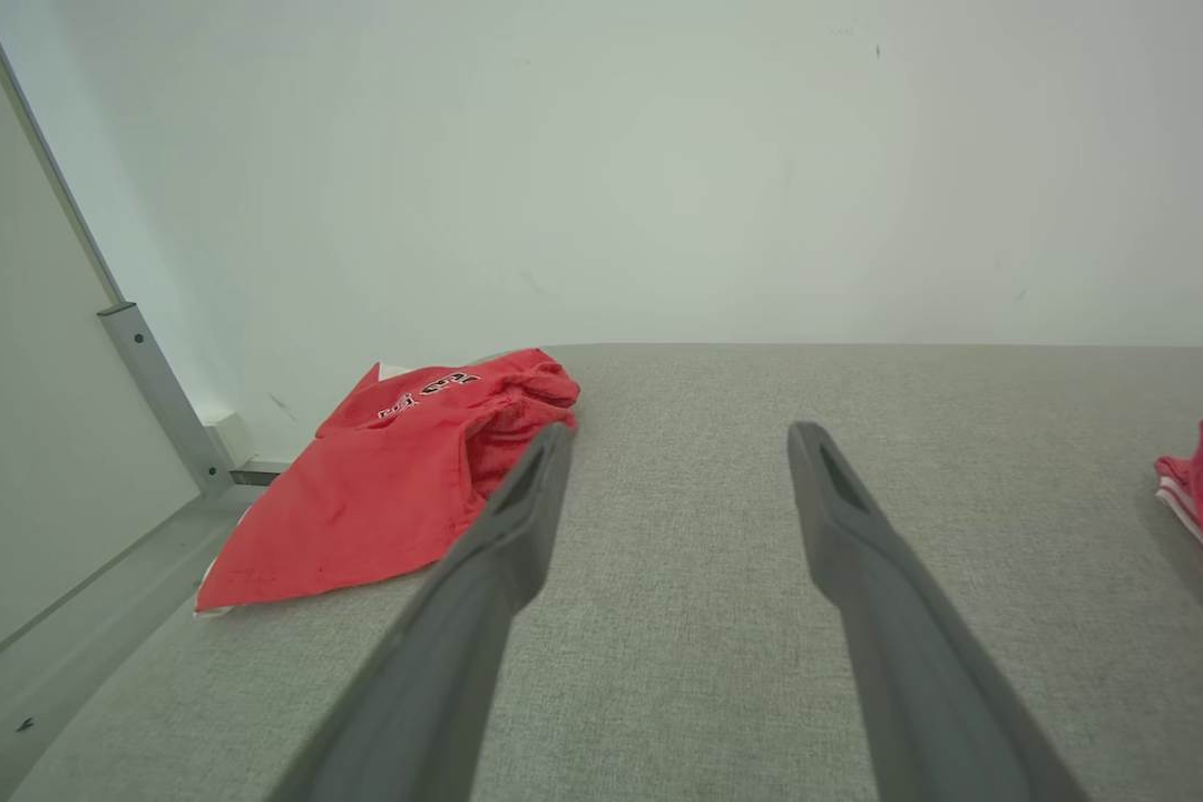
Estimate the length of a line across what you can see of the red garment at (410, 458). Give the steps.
True size ≈ 20.7 cm
Edge pixels: (270, 600), (517, 352)
Apparent size = sqrt((517 - 270)^2 + (600 - 352)^2) = 350 px
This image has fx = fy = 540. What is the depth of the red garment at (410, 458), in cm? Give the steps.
Depth = focal length * true size / apparent size = 540 * 20.7 / 350 = 31.9 cm
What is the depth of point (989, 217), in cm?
57.3
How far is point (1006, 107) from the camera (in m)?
0.52
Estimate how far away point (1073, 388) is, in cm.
37.7
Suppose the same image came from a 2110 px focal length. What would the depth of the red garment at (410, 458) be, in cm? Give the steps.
Depth = focal length * true size / apparent size = 2110 * 20.7 / 350 = 124.8 cm
